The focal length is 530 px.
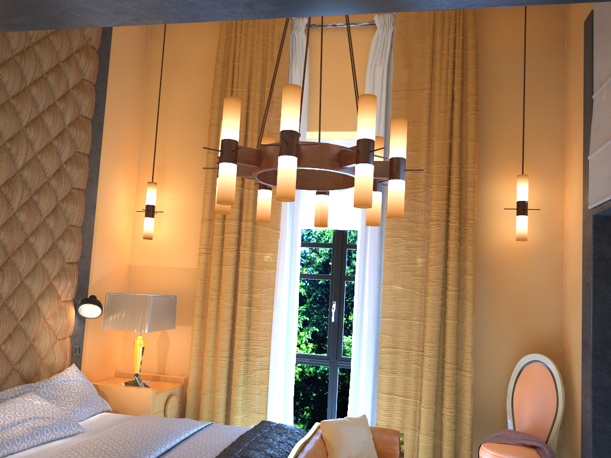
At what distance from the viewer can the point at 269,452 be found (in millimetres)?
3047

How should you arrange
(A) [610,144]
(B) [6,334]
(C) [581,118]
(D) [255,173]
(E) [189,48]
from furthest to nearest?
1. (E) [189,48]
2. (C) [581,118]
3. (B) [6,334]
4. (A) [610,144]
5. (D) [255,173]

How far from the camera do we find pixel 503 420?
432cm

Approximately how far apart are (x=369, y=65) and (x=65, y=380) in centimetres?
359

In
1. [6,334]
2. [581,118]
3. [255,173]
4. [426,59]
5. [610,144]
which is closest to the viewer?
[255,173]

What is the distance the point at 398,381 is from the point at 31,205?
10.2ft

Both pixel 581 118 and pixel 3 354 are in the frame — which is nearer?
pixel 3 354

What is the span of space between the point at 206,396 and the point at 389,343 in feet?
5.42

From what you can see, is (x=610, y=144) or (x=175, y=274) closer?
(x=610, y=144)

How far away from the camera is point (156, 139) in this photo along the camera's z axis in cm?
497

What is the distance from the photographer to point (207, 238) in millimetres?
4806

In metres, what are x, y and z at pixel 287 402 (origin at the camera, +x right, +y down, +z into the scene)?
(-0.15, 1.41, 4.60)

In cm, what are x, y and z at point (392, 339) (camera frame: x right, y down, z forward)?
(73, 83, 442)

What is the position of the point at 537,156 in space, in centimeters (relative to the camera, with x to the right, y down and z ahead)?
(196, -71, 448)

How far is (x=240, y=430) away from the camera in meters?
3.68

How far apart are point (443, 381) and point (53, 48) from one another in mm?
3917

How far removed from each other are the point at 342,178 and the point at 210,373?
2.41m

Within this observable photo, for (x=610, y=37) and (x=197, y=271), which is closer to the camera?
(x=610, y=37)

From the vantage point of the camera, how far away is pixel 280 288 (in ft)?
15.2

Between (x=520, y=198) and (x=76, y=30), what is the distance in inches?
146

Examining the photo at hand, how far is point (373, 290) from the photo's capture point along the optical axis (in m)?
4.47

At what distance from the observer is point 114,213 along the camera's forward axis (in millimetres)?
4833

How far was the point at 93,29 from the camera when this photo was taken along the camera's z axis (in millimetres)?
4263
